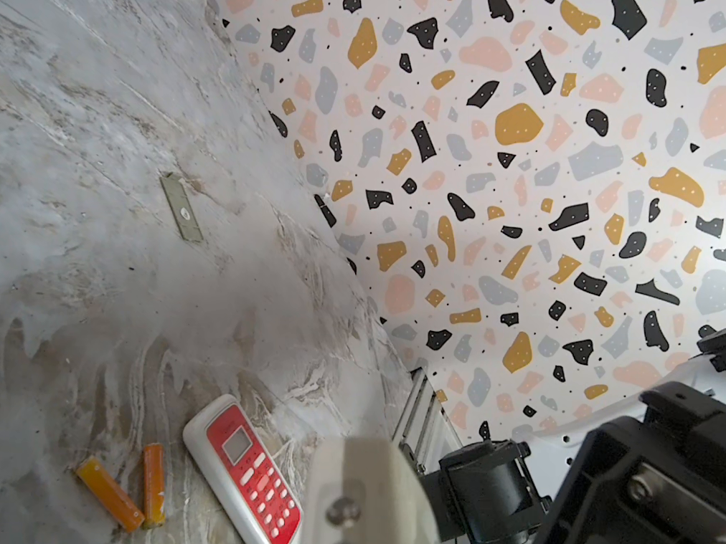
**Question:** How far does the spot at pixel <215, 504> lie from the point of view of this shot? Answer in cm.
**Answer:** 30.8

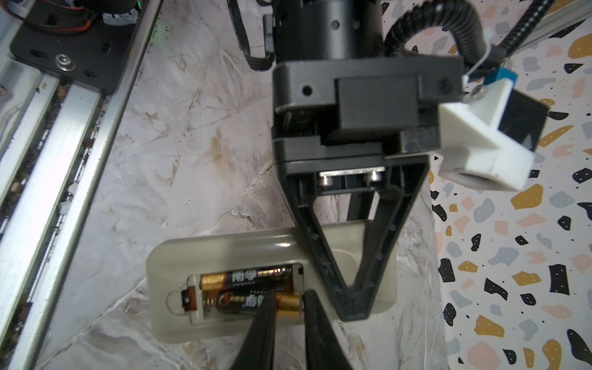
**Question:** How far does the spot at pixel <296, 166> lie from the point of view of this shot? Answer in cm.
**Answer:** 8.2

